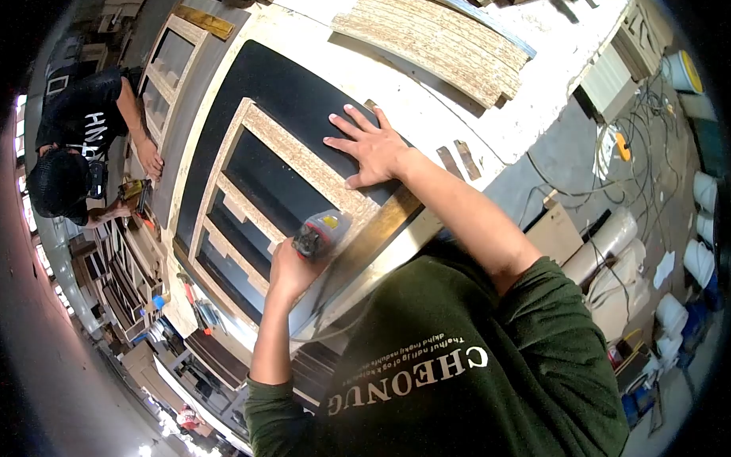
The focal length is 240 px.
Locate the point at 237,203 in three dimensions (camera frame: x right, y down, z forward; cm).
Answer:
(-29.5, -6.0, 50.7)

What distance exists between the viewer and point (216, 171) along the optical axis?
0.502 meters

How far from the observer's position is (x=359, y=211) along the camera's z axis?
42.8cm

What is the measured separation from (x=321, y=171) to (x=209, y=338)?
0.923m

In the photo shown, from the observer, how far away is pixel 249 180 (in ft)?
1.671

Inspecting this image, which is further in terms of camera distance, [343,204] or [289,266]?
[343,204]

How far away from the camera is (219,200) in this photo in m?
0.545

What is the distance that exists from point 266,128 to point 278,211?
179mm

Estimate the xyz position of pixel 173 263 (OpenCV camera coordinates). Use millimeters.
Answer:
(-815, 143, 787)

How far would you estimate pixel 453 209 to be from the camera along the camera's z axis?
0.271 metres

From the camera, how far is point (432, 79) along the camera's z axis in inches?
13.60

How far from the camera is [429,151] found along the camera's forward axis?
0.393 metres

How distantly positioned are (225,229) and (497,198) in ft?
4.029

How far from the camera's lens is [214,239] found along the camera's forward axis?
58.0 centimetres

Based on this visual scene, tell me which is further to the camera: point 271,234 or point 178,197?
point 178,197

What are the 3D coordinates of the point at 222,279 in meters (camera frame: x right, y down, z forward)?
(-0.441, 0.155, 0.647)

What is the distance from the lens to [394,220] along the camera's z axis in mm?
420

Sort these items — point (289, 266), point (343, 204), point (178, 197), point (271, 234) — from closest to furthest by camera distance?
point (289, 266), point (343, 204), point (271, 234), point (178, 197)

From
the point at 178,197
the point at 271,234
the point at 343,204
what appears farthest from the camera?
the point at 178,197

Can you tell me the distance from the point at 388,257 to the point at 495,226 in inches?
10.53

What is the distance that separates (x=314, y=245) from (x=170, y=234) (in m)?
0.822

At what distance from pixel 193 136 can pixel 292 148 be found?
1.317 feet
